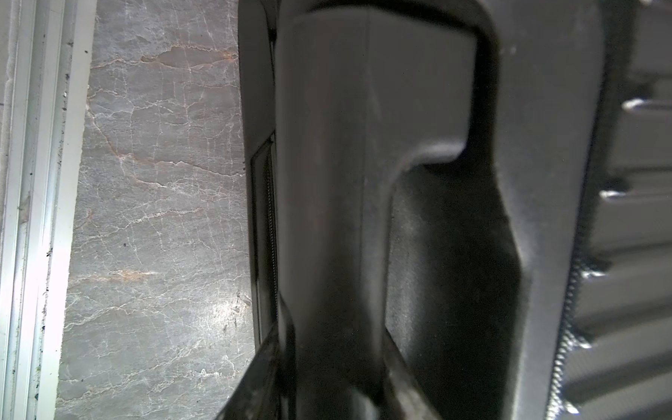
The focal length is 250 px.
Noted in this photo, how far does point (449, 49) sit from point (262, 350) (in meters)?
0.092

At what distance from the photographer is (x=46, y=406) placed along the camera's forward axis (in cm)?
23.5

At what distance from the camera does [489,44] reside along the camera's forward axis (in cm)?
6.1

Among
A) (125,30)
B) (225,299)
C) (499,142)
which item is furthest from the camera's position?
(225,299)

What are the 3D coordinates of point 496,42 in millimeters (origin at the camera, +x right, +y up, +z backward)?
(39, 38, -61)

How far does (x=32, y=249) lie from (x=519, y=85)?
34.3cm

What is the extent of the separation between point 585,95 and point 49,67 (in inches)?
12.90

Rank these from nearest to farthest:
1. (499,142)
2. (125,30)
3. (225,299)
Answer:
(499,142) < (125,30) < (225,299)

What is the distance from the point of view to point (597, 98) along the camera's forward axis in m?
0.071

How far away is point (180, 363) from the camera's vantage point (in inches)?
10.24

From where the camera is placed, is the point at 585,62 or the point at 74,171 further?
the point at 74,171

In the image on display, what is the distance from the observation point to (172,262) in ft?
0.781

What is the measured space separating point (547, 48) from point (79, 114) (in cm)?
29.8

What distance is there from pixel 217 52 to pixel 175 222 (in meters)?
0.149

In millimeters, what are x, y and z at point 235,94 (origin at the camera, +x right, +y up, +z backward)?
(-92, 100, -223)

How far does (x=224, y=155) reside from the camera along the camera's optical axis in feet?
0.757

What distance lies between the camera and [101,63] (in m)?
0.193

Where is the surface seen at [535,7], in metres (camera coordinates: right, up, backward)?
(0.048, 0.046, -0.060)

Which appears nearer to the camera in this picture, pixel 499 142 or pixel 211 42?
pixel 499 142

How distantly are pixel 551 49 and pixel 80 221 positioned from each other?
31.7cm

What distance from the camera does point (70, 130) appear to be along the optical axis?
197 millimetres

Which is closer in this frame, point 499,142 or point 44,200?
point 499,142

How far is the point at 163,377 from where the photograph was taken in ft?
0.848
